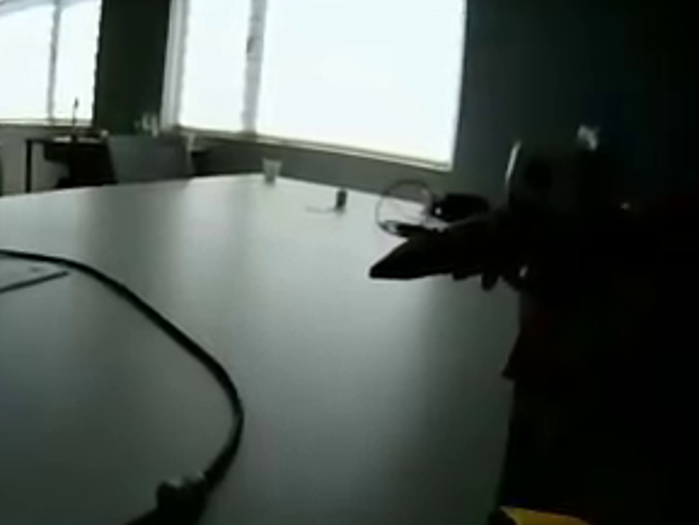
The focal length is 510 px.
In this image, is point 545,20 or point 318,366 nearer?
point 318,366

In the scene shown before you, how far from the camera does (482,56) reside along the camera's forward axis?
7.514 feet

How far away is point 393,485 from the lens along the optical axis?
0.330 m

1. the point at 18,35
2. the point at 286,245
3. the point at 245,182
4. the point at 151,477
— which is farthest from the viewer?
the point at 18,35

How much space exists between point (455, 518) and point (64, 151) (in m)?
3.499

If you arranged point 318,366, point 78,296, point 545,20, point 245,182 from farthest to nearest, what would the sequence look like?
point 545,20 → point 245,182 → point 78,296 → point 318,366

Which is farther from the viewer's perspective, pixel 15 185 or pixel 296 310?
pixel 15 185

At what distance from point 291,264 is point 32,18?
172.59 inches

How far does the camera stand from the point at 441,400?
18.26 inches

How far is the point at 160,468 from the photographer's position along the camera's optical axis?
0.295 metres

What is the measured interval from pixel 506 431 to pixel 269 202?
1.181 m

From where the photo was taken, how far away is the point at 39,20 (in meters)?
3.548

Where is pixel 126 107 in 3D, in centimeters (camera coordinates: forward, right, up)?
(325.6, -150.7, 112.1)

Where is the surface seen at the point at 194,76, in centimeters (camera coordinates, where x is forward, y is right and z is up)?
(302.9, -93.1, 120.7)

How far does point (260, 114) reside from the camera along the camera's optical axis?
9.524 feet

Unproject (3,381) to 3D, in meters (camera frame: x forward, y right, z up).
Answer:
(0.337, -0.274, -0.096)

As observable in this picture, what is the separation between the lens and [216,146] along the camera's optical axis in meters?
2.975

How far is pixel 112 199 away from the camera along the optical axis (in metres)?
1.216

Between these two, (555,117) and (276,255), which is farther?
(555,117)

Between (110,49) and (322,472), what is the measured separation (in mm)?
3767

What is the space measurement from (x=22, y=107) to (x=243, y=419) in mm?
4661

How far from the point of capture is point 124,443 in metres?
0.307

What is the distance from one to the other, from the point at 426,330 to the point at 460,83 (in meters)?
2.005
